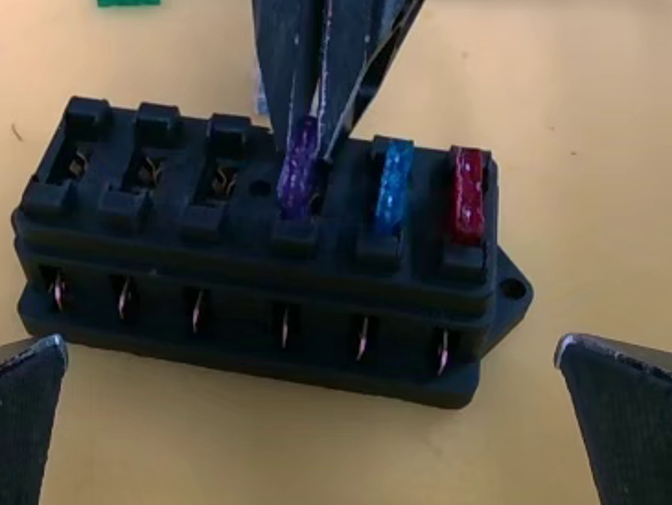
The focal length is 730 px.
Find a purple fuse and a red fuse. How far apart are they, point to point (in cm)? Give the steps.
Purple fuse: pixel (295, 183), depth ≈ 13.0 cm
Red fuse: pixel (468, 203), depth ≈ 12.7 cm
Gap in the image plane ≈ 3.0 cm
Depth gap = 13.0 − 12.7 = 0.3 cm
Distance = √(gap in the image plane² + depth gap²) = √(3.0² + 0.3²) = 3.0 cm
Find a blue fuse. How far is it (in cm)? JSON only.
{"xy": [398, 157], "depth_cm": 13.1}
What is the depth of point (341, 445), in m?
0.139
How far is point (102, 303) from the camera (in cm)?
14.5
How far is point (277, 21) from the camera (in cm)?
12.8
